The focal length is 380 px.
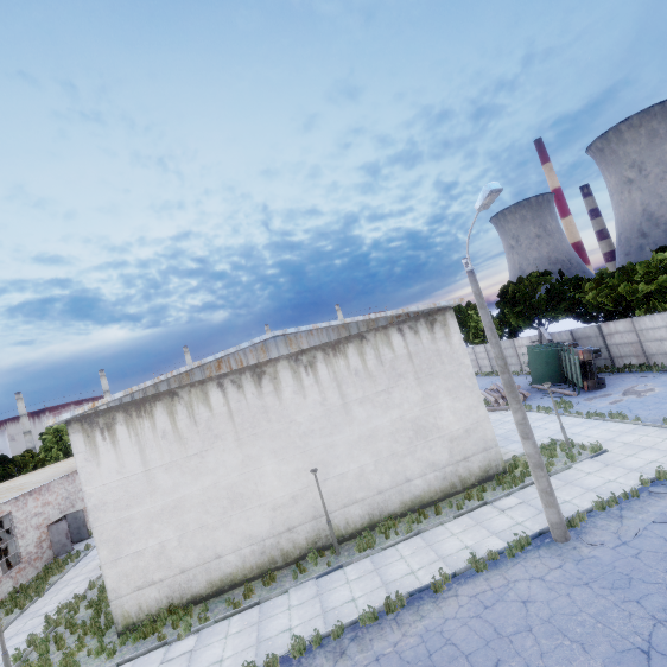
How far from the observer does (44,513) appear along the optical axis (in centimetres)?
2733

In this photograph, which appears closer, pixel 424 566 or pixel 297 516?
pixel 424 566

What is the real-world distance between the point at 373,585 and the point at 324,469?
15.3ft

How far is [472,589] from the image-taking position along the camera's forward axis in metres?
10.4

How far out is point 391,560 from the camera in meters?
13.2

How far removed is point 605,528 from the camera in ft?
36.1

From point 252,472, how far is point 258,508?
4.54 feet

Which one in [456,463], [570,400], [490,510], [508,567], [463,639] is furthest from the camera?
[570,400]

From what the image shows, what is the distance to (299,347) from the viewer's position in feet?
53.4

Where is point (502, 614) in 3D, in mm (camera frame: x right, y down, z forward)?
(4140, 6869, 9237)

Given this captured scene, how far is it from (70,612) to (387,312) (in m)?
19.3

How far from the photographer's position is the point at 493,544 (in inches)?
475

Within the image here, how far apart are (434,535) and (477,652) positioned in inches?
211

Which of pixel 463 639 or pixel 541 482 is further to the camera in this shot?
pixel 541 482

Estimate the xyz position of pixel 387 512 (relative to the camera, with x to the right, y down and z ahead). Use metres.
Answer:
(2.28, 7.50, 15.95)

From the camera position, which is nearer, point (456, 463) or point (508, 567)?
point (508, 567)

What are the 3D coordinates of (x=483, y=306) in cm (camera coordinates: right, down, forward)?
(471, -81, 1168)

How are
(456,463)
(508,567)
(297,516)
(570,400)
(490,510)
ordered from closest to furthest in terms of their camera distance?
(508,567), (490,510), (297,516), (456,463), (570,400)

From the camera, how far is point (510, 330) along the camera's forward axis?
52.5 m

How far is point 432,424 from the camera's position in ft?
54.7

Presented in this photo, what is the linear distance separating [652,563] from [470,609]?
15.2 ft

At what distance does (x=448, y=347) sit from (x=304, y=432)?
7447 mm

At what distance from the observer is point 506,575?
34.6 ft
